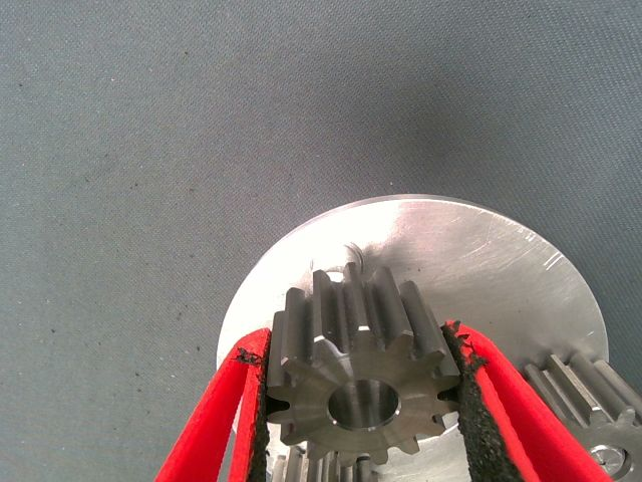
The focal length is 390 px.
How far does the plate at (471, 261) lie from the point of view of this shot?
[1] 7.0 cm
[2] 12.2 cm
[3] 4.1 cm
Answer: 2
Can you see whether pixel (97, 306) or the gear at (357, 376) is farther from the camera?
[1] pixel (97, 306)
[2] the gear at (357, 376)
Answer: 1
